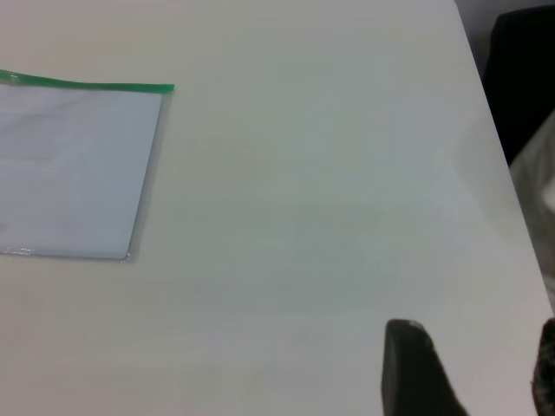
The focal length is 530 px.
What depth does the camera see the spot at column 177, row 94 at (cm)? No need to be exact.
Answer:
That's 62 cm.
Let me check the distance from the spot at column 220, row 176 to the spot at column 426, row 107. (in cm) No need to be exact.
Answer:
~26 cm
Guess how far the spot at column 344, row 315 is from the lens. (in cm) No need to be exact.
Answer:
Roughly 48 cm from the viewpoint.
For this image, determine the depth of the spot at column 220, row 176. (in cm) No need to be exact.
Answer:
Looks like 56 cm.
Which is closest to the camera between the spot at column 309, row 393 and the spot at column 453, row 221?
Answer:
Pretty sure it's the spot at column 309, row 393.
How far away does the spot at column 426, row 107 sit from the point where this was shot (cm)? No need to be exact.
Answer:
Its depth is about 62 cm.
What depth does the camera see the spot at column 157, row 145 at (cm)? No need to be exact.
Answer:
About 58 cm from the camera.
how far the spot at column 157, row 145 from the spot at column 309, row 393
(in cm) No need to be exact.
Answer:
Straight line: 31 cm.
